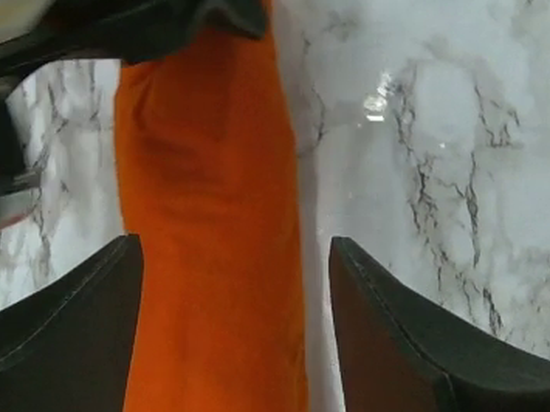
Where along the depth axis is the orange cloth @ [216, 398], counting from the camera in cm? A rough figure will do.
Answer:
22 centimeters
